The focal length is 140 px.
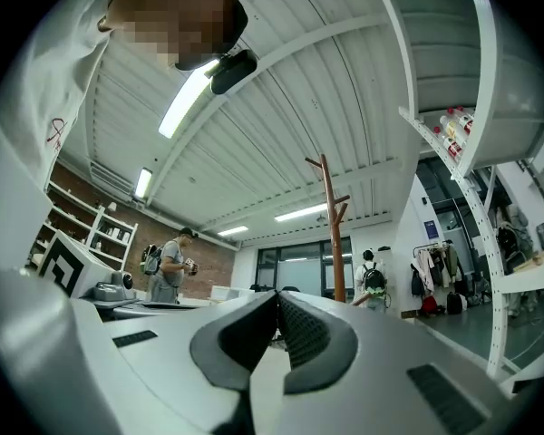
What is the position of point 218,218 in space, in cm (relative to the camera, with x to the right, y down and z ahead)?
(-163.7, 3.5, 402.2)

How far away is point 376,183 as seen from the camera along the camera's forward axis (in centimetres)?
221.5

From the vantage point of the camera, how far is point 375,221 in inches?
119.27

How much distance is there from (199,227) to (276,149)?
12.811 feet

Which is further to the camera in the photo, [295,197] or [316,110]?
[295,197]

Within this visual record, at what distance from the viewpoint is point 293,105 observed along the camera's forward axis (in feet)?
4.512

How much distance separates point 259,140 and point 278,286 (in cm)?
421.8

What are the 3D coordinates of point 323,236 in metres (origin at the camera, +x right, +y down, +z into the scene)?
(1.540, 0.582, 3.936)

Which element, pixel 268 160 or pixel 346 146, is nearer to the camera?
pixel 346 146

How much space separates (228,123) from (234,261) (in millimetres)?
5042

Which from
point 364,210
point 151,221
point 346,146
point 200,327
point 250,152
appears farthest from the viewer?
point 151,221

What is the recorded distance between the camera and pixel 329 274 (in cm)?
355.8

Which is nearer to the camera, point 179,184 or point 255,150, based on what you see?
point 255,150

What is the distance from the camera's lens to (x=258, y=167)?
7.492 ft

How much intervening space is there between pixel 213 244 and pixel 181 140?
420.6 cm

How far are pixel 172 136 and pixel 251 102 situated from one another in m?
1.182

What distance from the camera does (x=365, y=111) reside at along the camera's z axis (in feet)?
4.074

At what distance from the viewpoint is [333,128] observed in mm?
1539

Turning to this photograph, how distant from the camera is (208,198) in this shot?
10.398 feet

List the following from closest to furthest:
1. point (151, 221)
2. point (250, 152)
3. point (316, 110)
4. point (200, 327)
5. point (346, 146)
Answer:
point (200, 327) → point (316, 110) → point (346, 146) → point (250, 152) → point (151, 221)

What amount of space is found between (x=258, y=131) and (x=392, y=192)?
2.850 meters

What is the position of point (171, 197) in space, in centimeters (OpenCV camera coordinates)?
(-265.8, -56.0, 319.5)

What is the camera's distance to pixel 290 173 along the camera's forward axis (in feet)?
7.676
